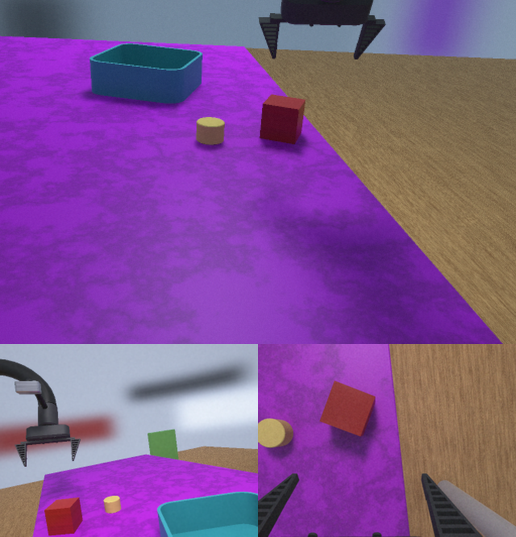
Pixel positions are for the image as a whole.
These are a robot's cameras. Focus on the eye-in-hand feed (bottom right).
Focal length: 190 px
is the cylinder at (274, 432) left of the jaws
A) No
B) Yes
B) Yes
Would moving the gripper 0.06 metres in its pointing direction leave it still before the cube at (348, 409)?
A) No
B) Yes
B) Yes
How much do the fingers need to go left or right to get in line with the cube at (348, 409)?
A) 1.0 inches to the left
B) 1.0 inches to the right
A) 1.0 inches to the left
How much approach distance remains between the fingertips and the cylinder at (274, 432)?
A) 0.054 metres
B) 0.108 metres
B) 0.108 metres
